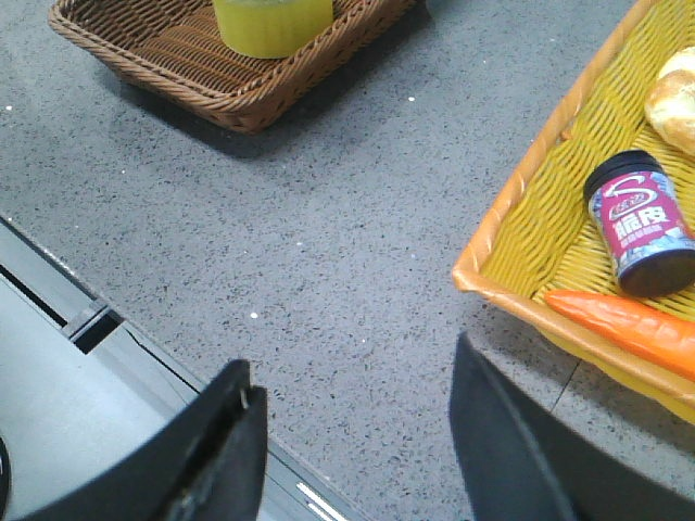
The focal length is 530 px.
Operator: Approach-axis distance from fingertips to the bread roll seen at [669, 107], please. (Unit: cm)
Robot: 29.2 centimeters.
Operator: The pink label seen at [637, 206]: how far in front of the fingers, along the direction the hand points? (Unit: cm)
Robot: 20.3 centimeters forward.
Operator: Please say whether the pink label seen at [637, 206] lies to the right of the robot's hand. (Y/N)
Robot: Y
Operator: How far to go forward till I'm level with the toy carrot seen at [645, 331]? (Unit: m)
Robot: About 0.152 meters.
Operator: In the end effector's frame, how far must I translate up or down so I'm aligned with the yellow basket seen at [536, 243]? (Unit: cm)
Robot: You'd move 3.9 centimeters down.
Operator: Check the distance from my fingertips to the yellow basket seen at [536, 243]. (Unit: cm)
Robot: Close to 23.5 centimeters.
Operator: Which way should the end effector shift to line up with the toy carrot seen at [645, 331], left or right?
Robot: Hmm, right.
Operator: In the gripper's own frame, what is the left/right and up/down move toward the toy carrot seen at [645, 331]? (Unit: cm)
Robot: It's 15.3 centimeters right and 6.9 centimeters down in the gripper's frame.
